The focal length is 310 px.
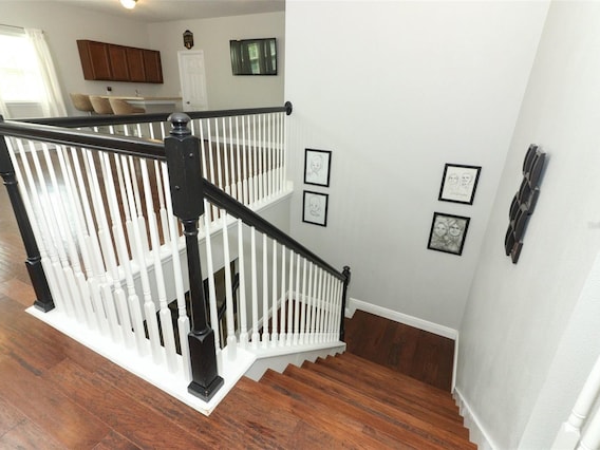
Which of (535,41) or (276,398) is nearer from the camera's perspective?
(276,398)

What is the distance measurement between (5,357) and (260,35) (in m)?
6.25

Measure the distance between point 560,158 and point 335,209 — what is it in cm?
254

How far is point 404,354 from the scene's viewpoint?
11.4ft

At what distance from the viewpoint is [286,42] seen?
334cm

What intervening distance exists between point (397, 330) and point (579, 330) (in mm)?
3031

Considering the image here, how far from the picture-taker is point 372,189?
3466mm

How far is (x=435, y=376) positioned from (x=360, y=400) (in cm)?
182

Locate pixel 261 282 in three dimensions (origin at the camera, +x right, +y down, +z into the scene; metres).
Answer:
(-0.46, 0.67, 3.54)

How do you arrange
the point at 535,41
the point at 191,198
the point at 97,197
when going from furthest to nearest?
the point at 535,41 → the point at 97,197 → the point at 191,198

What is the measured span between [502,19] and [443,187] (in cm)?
142

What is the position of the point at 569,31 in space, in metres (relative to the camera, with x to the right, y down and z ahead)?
(1.37, -0.99, 1.62)

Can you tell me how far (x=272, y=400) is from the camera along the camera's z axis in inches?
50.6

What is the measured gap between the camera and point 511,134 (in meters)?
2.72

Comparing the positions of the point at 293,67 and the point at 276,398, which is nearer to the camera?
the point at 276,398

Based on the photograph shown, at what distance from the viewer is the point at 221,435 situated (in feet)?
3.69

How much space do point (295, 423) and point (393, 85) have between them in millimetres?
2941

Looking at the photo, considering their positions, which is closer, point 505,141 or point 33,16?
point 505,141

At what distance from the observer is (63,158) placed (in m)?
1.16

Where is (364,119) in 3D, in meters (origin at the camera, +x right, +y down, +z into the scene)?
(0.68, -1.11, 3.24)

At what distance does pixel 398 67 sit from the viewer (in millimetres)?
2933

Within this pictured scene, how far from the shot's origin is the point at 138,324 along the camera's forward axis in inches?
52.3

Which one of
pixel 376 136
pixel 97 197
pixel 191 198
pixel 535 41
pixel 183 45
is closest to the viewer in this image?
pixel 191 198
